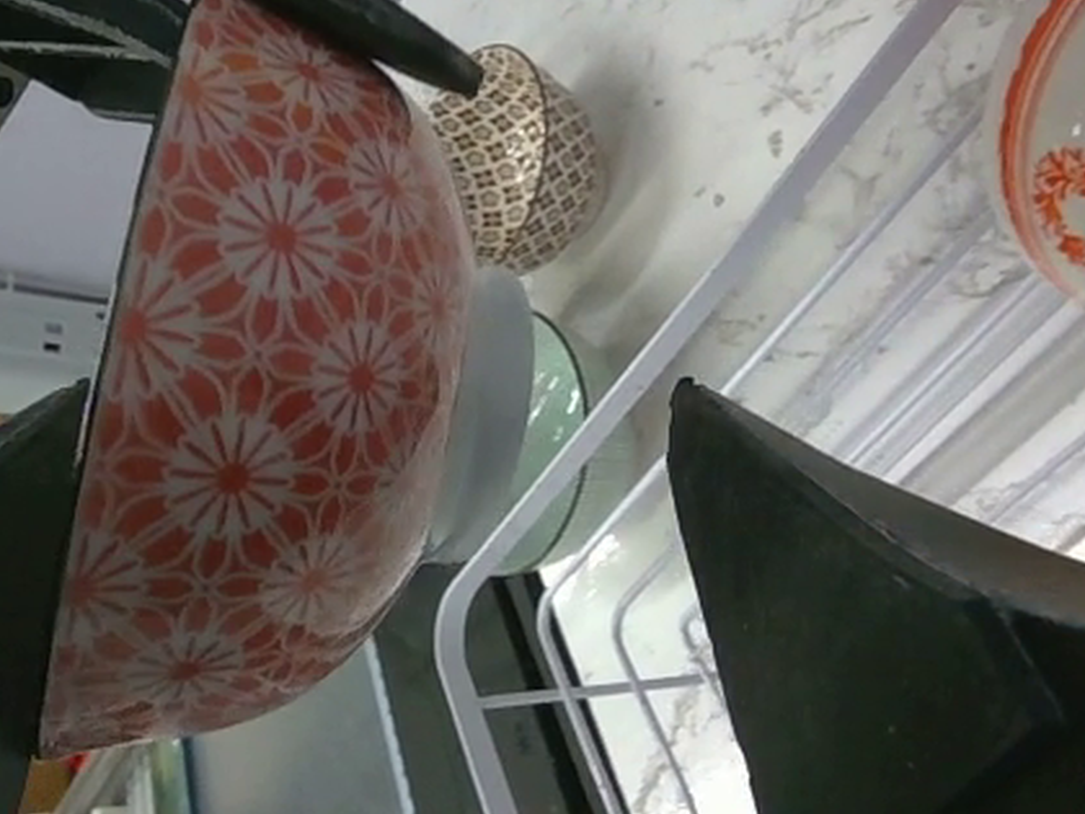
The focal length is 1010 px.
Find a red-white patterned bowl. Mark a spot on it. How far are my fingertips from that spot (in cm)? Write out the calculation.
Where the fingertips would meet: at (382, 409), depth ≈ 14.9 cm
Red-white patterned bowl: at (277, 383), depth ≈ 10.8 cm
Ahead = object depth - fingertip depth = 10.8 - 14.9 = -4.1 cm
Right of the fingertips ≈ -1.1 cm
Down from the fingertips ≈ -0.8 cm
Straight-line distance = √(ahead² + right² + down²) = √((-4.1)² + (-1.1)² + (-0.8)²) = 4.3 cm
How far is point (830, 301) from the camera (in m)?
0.363
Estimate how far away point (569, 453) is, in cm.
29.9
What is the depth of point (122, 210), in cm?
87.0
